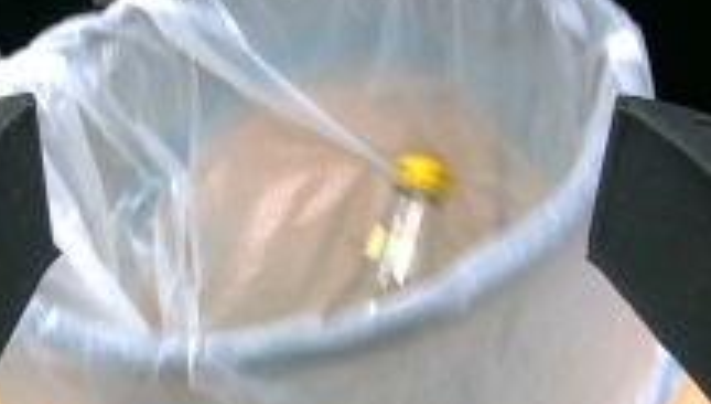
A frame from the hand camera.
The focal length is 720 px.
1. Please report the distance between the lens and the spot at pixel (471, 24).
32.5cm.
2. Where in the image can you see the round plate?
No round plate in this image.
